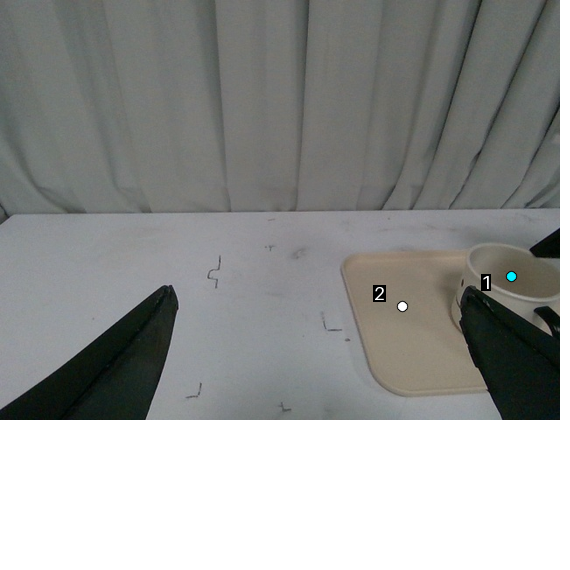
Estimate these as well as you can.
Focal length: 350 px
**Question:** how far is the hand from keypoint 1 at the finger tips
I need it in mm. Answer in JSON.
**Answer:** {"result_mm": 397}

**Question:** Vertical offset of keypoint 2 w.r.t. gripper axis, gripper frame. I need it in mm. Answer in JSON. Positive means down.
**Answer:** {"down_mm": 247}

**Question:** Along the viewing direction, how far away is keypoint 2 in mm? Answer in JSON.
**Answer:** {"result_mm": 434}

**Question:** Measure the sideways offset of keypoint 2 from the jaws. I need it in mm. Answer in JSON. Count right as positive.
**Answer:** {"right_mm": 146}

